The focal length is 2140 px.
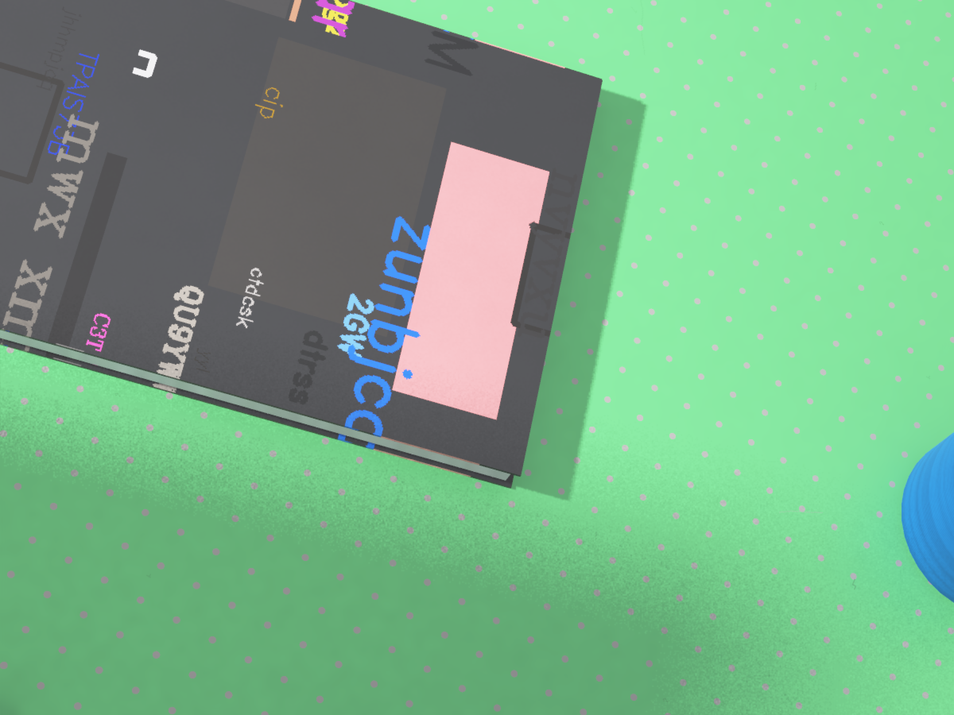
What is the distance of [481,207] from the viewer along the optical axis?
0.603 m

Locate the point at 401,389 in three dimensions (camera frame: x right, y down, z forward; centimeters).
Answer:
(-2.0, 0.9, 57.6)

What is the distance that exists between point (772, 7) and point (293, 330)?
0.646 ft

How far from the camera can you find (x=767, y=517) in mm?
601

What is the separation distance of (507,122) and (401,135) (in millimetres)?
32

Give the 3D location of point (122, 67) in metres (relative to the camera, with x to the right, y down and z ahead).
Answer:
(-0.098, -0.080, 0.592)

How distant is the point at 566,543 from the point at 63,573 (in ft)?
0.444

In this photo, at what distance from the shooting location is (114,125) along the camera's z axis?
0.585 m

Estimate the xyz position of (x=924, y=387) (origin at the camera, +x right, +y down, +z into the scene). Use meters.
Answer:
(0.132, 0.009, 0.629)

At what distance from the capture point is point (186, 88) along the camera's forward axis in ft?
1.950

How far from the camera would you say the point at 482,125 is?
613 mm

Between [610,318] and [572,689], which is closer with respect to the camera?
[572,689]

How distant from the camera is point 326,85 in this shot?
0.605 meters

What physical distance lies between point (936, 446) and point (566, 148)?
0.446 ft

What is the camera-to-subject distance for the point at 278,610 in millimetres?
557

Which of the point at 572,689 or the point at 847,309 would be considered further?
the point at 847,309

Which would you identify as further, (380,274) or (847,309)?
(847,309)

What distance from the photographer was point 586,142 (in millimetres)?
619

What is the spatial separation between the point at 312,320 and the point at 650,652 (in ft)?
0.421

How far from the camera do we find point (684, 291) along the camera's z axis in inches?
24.47

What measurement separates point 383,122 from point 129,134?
0.235 feet
